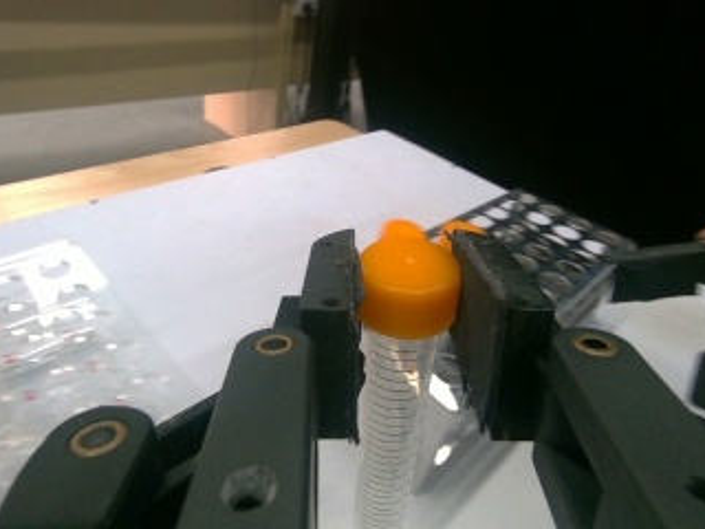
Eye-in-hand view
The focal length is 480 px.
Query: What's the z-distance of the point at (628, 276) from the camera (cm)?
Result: 21.2 cm.
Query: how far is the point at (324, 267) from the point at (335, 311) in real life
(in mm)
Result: 18 mm.
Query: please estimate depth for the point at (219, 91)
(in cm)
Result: 170.6 cm.
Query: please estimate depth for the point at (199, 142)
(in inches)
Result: 83.2 in.
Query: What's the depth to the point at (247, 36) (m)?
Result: 1.667 m.
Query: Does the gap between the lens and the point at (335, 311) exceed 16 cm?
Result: Nope.
